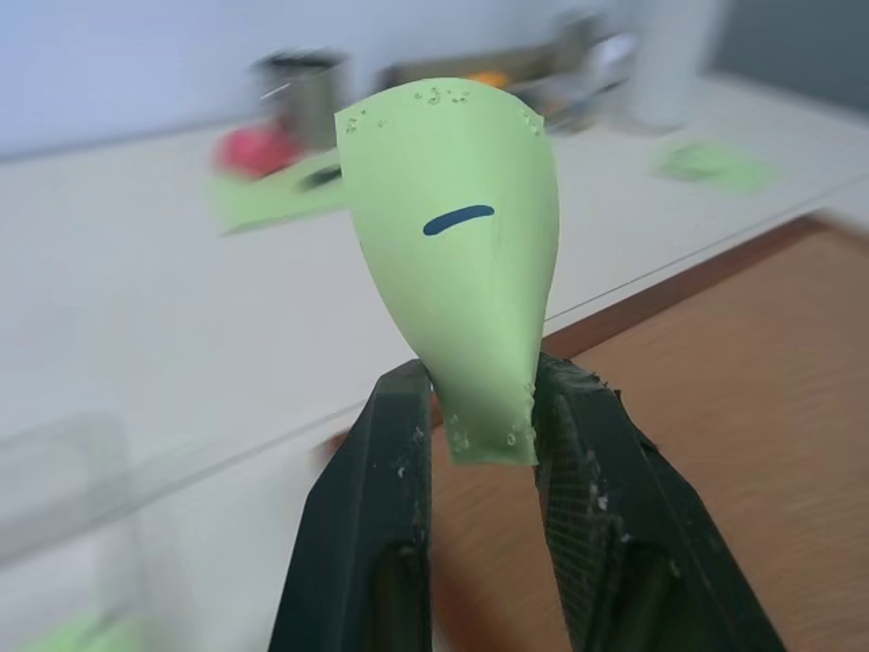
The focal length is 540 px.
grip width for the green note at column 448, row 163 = 3.1 centimetres
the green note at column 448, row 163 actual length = 7.2 centimetres
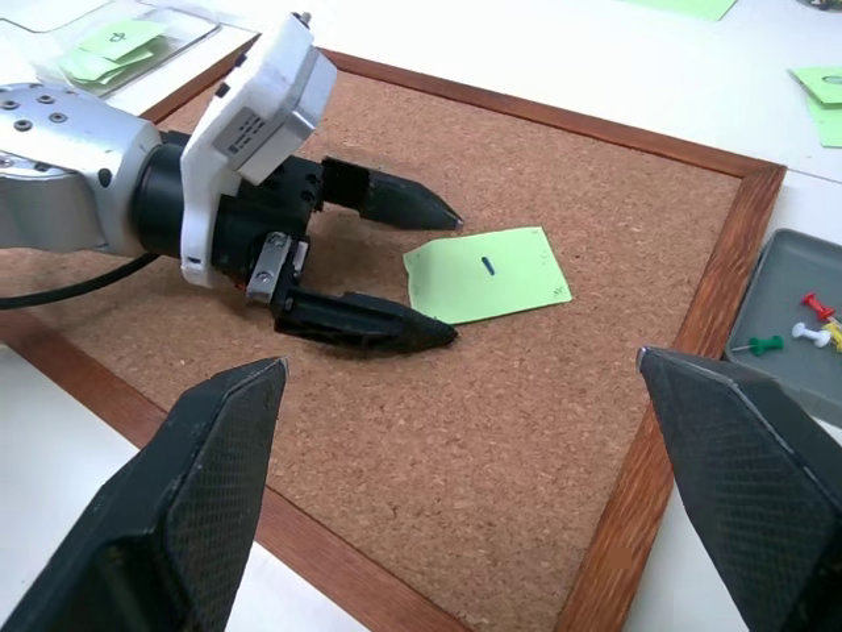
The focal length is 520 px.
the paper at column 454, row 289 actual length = 7.3 centimetres
